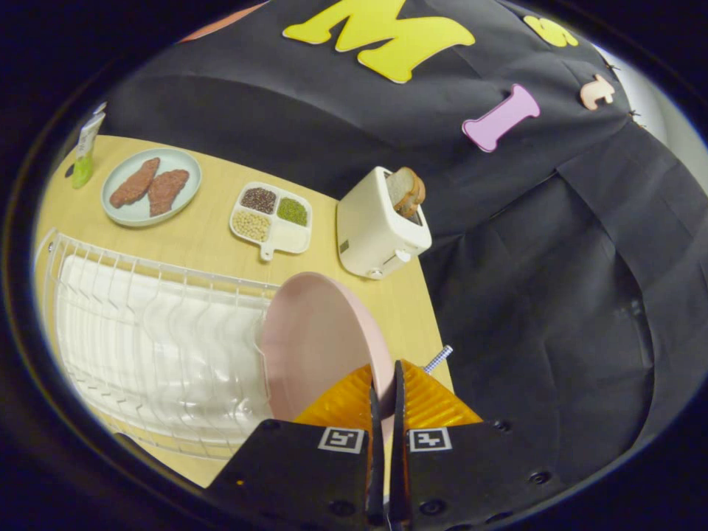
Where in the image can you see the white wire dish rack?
(154, 347)

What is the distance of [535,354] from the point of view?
1.886 ft

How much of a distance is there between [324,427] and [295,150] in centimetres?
60.2

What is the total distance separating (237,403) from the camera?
0.750 ft

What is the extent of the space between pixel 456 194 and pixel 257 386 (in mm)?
790

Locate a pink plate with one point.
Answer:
[320, 339]

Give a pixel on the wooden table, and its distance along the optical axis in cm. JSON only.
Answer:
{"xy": [206, 237], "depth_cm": 35.1}

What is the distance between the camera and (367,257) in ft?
1.449

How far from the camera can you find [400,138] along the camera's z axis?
51.2 cm

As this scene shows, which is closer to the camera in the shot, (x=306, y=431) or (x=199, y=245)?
(x=306, y=431)

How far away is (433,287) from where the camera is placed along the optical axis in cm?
96.9

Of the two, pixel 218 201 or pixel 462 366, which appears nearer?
pixel 218 201

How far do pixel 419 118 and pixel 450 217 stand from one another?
45.3cm

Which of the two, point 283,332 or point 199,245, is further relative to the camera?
point 199,245

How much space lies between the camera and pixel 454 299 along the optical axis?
2.882 ft

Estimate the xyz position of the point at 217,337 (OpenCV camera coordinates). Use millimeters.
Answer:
(-193, 109, 274)

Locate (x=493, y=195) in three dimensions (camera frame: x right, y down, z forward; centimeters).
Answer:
(48.8, -29.5, 71.0)

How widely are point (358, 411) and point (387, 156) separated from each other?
2.063ft

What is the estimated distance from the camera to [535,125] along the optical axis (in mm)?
429

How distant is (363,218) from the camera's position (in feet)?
1.450

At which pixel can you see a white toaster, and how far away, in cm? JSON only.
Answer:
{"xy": [375, 228], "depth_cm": 40.5}
